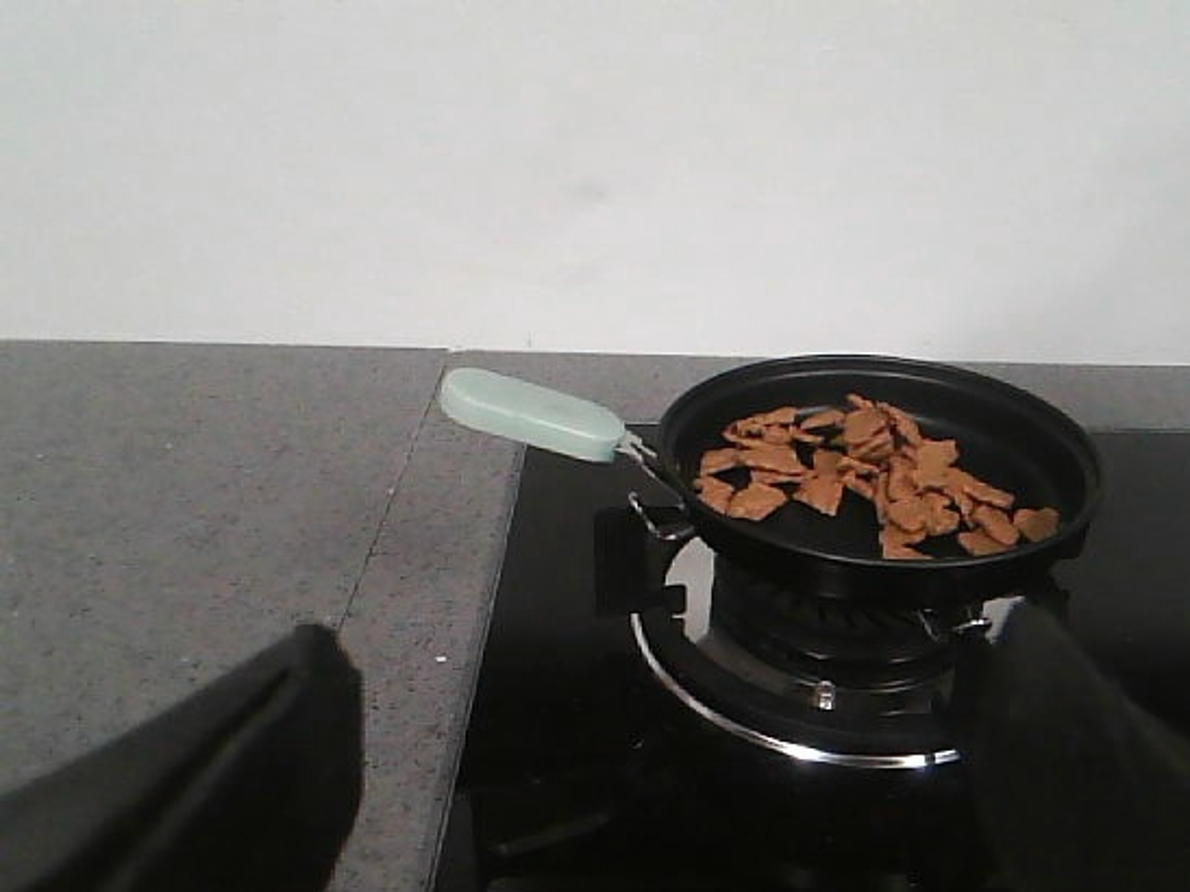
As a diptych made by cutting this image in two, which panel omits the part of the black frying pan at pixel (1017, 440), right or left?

left

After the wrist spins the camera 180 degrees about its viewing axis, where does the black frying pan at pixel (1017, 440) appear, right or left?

left

